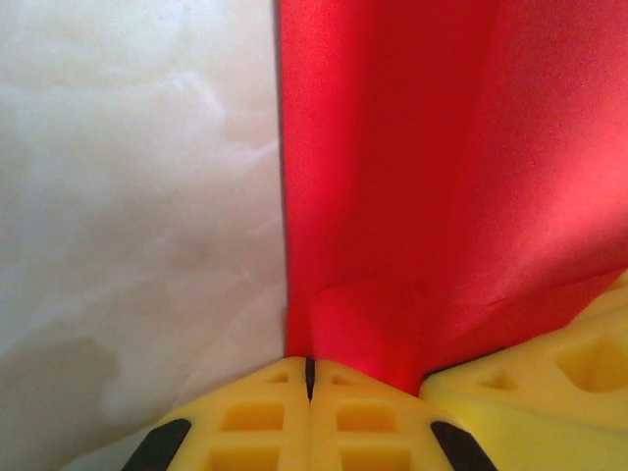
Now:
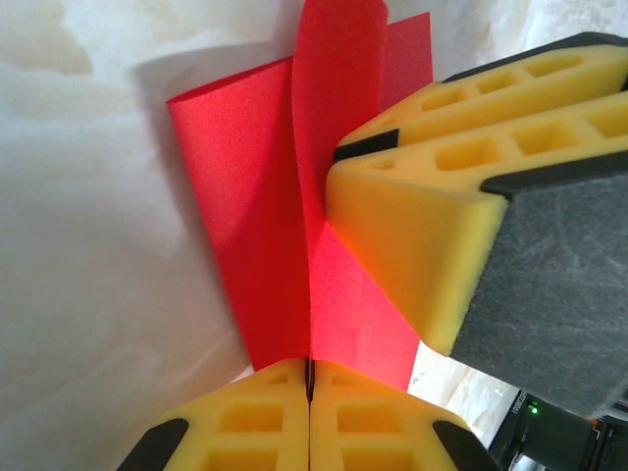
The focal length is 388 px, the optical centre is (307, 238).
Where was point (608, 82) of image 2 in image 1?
out of view
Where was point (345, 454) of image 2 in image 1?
on the gripper
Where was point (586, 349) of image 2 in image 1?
out of view
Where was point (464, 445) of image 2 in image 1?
on the gripper
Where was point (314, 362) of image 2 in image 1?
on the gripper
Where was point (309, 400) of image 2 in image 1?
on the gripper
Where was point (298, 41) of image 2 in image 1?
out of view
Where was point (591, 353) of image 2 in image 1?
out of view
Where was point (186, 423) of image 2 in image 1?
on the gripper
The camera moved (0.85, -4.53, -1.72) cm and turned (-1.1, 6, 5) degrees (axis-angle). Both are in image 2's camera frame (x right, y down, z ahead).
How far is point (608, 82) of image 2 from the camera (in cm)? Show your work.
Match in image 1: out of view, so can't triangulate
Estimated depth ≈ 7.5 cm
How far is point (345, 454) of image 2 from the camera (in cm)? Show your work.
Match in image 1: it moves with the camera, so can't triangulate
Estimated depth ≈ 5.7 cm
